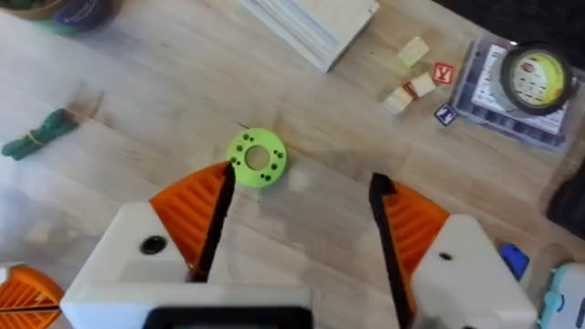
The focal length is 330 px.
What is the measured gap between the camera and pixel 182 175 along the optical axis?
0.505m

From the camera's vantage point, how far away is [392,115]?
53.0cm

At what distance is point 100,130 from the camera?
49.8cm

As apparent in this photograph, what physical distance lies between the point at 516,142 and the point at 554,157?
6.9cm

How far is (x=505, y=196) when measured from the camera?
540 millimetres

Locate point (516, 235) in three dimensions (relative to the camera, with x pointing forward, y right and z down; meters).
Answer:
(0.539, 0.356, 0.123)

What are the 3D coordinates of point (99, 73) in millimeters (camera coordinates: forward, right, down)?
(500, -295, -129)

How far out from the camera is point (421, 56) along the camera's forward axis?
0.507 m

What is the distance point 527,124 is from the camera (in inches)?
20.07

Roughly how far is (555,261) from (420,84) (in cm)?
36.7

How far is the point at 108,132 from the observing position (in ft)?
1.636

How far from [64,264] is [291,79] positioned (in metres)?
0.435

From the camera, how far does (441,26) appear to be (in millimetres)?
539

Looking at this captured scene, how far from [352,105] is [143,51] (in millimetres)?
330

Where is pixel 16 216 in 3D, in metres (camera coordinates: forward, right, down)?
(0.486, -0.407, 0.083)

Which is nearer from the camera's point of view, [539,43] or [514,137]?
[539,43]

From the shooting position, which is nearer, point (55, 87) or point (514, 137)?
point (55, 87)

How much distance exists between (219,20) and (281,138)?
205 mm

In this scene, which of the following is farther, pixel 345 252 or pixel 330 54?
pixel 345 252

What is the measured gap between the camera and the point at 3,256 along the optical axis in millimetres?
483

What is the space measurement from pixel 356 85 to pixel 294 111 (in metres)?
0.107
